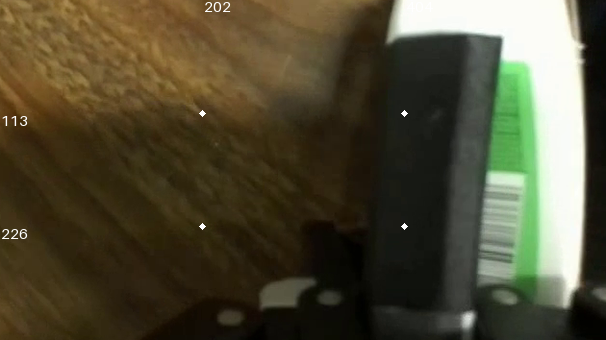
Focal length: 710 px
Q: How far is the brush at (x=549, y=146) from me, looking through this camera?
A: 147 mm
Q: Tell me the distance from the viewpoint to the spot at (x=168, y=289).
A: 194 mm
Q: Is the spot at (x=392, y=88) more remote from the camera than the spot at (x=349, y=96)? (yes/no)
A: no
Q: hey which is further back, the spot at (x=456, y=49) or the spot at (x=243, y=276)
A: the spot at (x=243, y=276)
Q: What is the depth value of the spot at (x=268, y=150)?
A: 193 mm
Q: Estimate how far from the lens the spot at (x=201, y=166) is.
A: 194 mm
